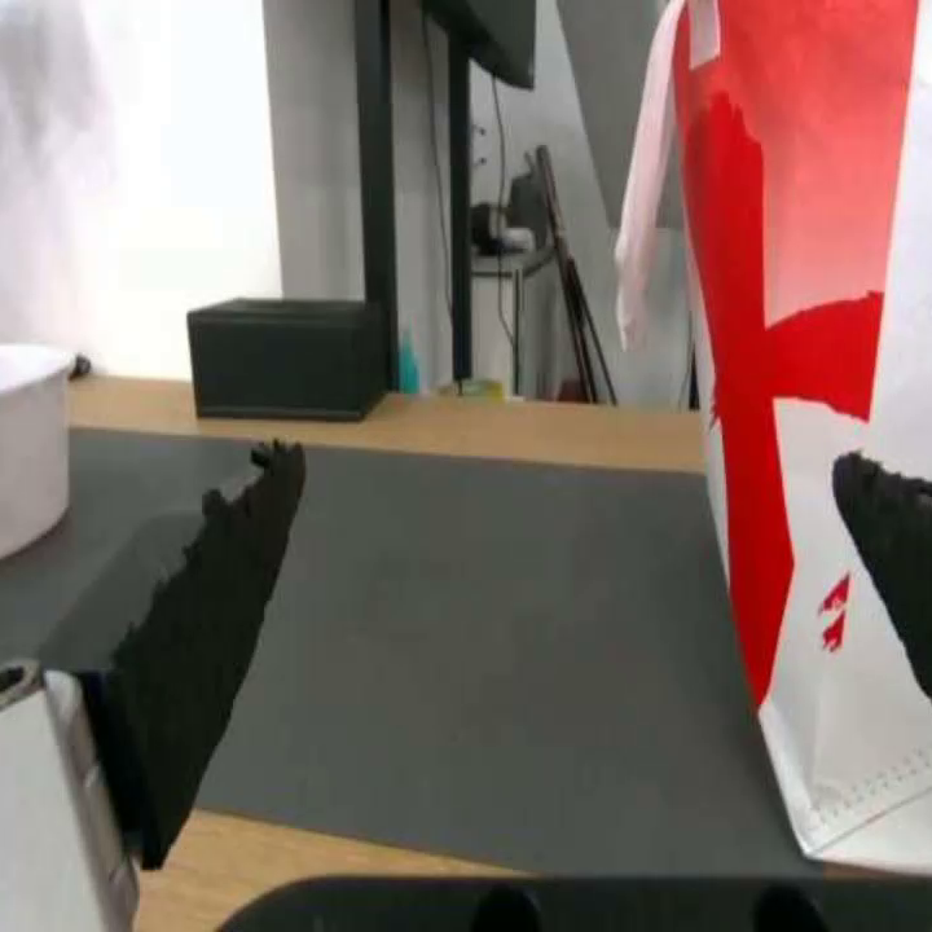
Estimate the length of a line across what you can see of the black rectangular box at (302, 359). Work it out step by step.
Actual size: about 22.7 cm
Edges: (192, 357), (386, 361)
Apparent size = sqrt((386 - 192)^2 + (361 - 357)^2) = 194 px
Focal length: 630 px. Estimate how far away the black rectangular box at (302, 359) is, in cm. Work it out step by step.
Distance from the camera = focal length * actual size / apparent size = 630 * 22.7 / 194 = 73.7 cm
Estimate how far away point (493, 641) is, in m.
0.388
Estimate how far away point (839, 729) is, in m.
0.239
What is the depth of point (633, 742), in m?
0.320
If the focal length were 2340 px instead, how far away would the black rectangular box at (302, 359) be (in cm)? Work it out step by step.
Distance from the camera = focal length * actual size / apparent size = 2340 * 22.7 / 194 = 273.8 cm
